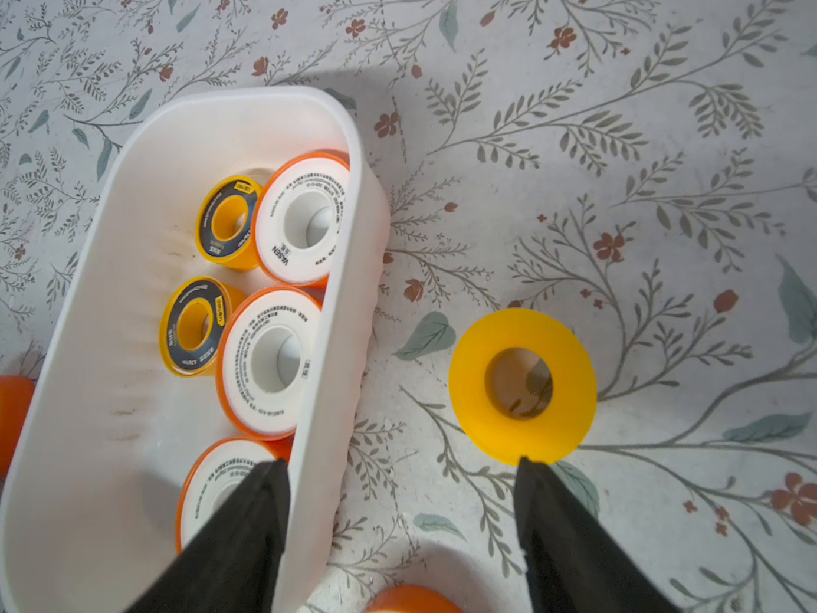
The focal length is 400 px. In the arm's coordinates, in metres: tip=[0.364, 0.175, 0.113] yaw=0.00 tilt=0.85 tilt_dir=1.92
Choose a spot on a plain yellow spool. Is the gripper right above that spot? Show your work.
Plain yellow spool: pixel (544, 437)
Where the gripper would land: (480, 446)
Error right in the image: about 0.030 m
Error up in the image: about 0.006 m
Image right, in the arm's axes = (cos(yaw), sin(yaw)) = (cos(0.00), sin(0.00)) = (1.000, 0.000)
Image up, in the arm's axes = (-sin(yaw), cos(yaw)) = (0.000, 1.000)
Move = error right * image right + error up * image up = 0.030 * (1.000, 0.000) + 0.006 * (0.000, 1.000) = (0.030, 0.006) m
New position = tip + move = (0.364, 0.175) + (0.030, 0.006) = (0.394, 0.181) m
Length of the move = sqrt(0.030^2 + 0.006^2) = 0.031 m
Lined up (within 0.02 m)? 0.031 >= 0.02, so no
